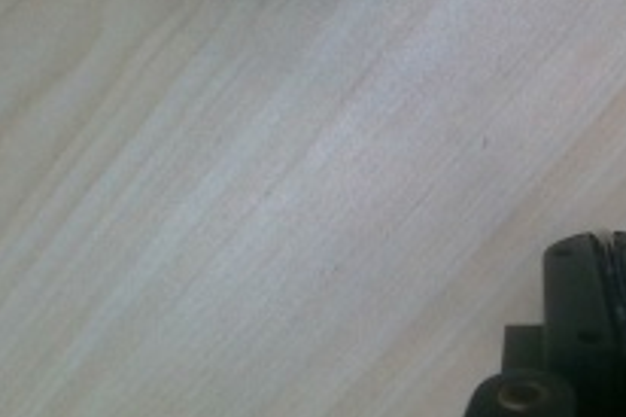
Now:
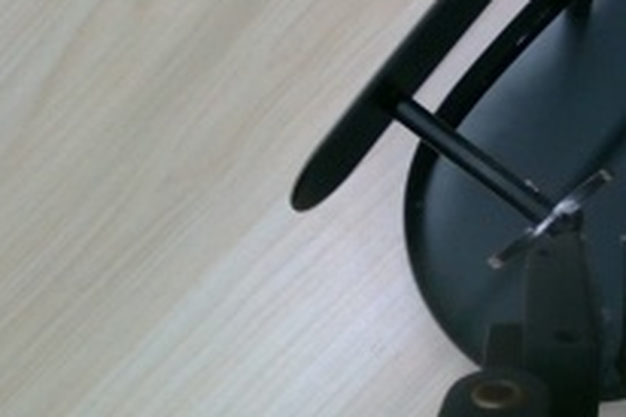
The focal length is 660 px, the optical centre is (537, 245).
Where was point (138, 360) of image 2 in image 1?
out of view
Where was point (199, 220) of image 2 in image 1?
out of view
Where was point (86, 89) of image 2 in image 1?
out of view
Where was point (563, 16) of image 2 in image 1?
out of view
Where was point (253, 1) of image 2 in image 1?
out of view
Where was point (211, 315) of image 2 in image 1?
out of view
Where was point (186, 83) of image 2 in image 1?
out of view
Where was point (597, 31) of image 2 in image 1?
out of view
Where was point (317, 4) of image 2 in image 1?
out of view
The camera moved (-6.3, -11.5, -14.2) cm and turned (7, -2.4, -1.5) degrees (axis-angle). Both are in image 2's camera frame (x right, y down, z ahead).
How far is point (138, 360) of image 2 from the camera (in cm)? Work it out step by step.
Match in image 1: out of view, so can't triangulate
Estimated depth ≈ 29.2 cm
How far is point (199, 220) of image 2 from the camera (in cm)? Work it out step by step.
Match in image 1: out of view, so can't triangulate
Estimated depth ≈ 29.5 cm
